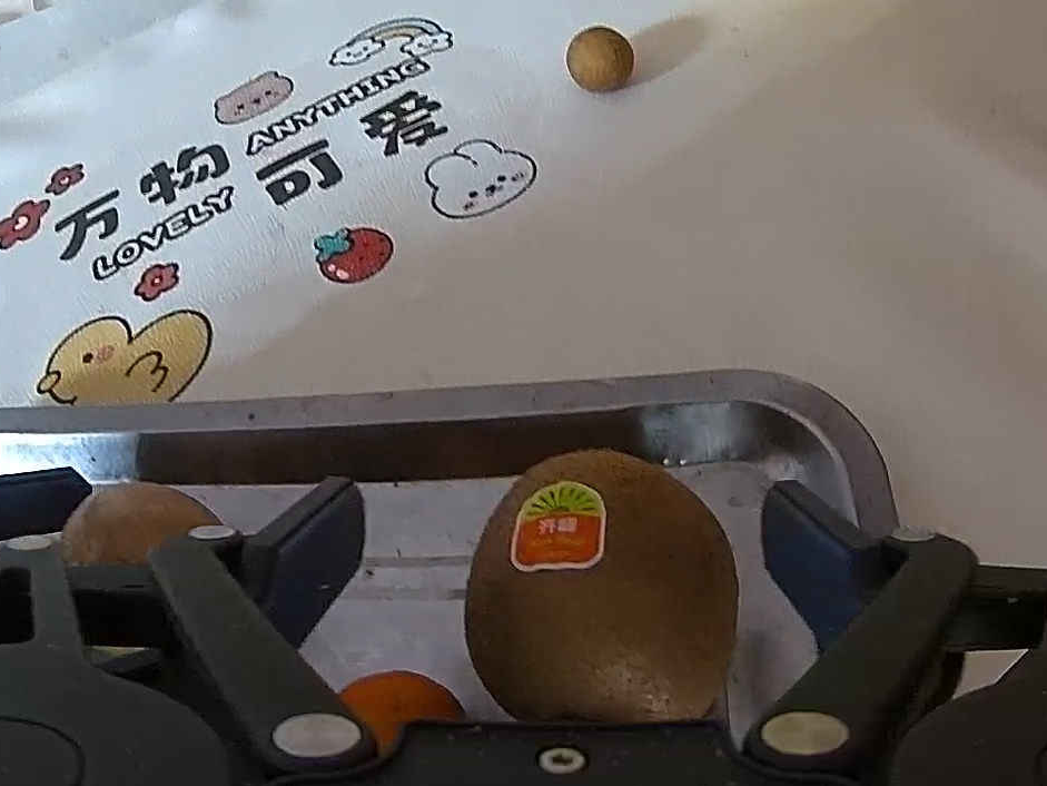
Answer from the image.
width of the orange sticker in scene (m)	0.02
measured distance the orange sticker near x=562, y=526 to the small brown fruit near x=599, y=58 (m)	0.22
